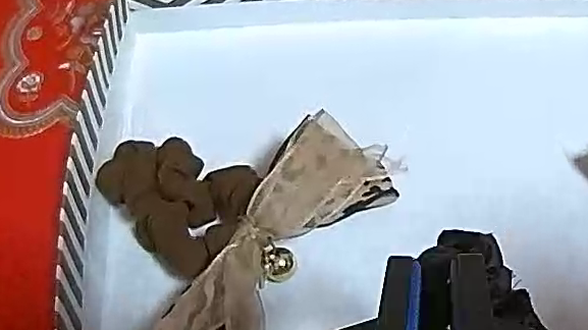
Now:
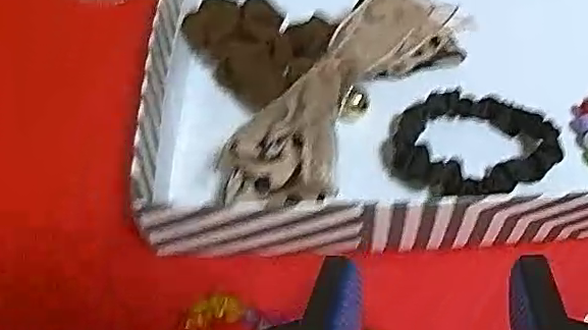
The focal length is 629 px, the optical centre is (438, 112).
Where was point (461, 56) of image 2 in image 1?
[394, 195]
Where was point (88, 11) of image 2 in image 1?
[5, 145]
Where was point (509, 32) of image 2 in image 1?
[446, 155]
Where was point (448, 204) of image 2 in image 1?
out of view
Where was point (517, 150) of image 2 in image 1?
hidden
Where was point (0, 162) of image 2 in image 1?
out of view
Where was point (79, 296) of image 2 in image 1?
out of view
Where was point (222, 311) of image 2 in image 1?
out of view
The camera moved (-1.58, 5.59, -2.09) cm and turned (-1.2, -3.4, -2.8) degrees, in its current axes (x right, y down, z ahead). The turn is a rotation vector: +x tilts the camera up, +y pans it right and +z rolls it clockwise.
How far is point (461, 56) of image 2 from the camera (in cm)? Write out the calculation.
Match in image 1: (394, 195)
Lens distortion: small
Without the rotation = (394, 195) rotated by (1.2, 3.4, 2.8) degrees = (428, 180)
Parallax in y = 180 − 56 = 124 px
Pixels from centre = 180 − 112 = 68 px
Depth = (focal length × move down − pixels from centre × move ahead) ÷ parallax = (629 × 5.59 − 68 × (-2.09)) ÷ 124 = (3516.11 − (-142.12)) ÷ 124 = 3658.23 ÷ 124 = 29.5 cm
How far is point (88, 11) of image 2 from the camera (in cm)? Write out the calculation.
Match in image 1: (5, 145)
Lens distortion: too large to triangulate
Depth by eye ≈ 29.4 cm
